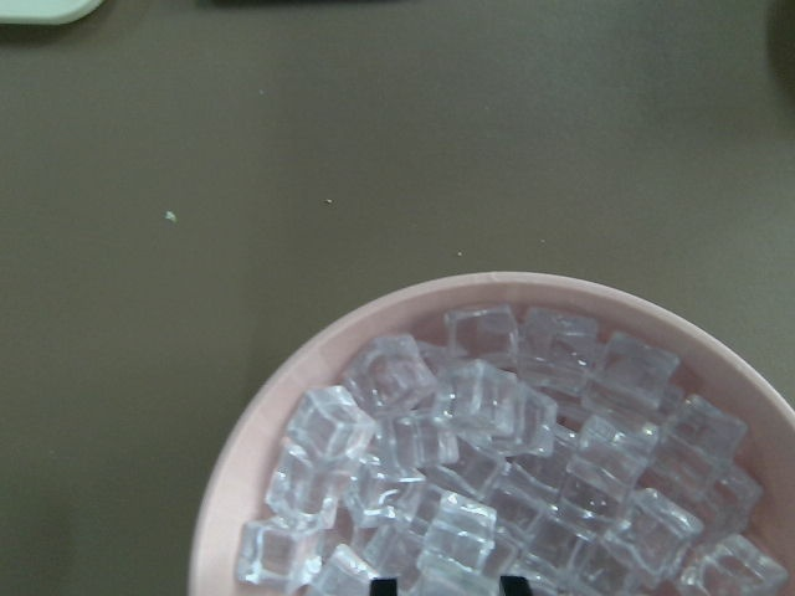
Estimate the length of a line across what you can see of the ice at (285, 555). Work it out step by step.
Actual size ≈ 3.0 cm
Opposite edges: (240, 544), (319, 564)
Size in the image = sqrt((319 - 240)^2 + (564 - 544)^2) = 81 px
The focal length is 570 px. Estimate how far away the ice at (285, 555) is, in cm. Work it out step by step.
Distance = focal length * actual size / size in the image = 570 * 3.0 / 81 = 21.1 cm
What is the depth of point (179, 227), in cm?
29.9
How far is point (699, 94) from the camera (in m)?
0.270
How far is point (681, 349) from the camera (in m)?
0.180
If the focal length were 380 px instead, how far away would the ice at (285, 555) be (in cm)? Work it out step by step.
Distance = focal length * actual size / size in the image = 380 * 3.0 / 81 = 14.1 cm
